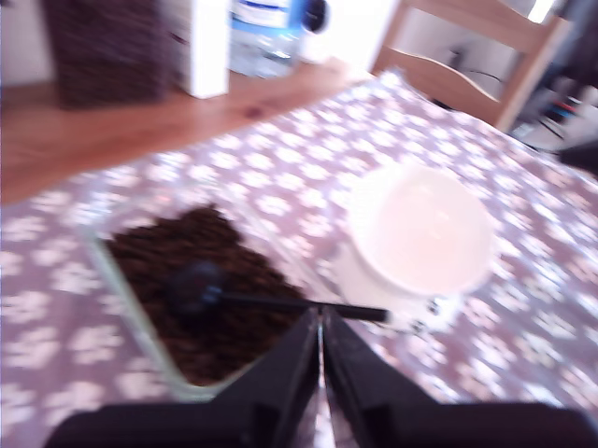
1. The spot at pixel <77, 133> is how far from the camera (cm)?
51.7 cm.
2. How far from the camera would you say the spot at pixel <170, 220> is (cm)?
35.8 cm.
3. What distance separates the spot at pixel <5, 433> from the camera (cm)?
The camera is 25.6 cm from the spot at pixel <5, 433>.
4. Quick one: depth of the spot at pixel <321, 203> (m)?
Estimated at 0.477 m.
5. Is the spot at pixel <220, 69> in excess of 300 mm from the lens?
yep
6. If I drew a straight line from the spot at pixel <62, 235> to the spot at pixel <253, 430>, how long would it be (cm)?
About 39.0 cm, straight-line.
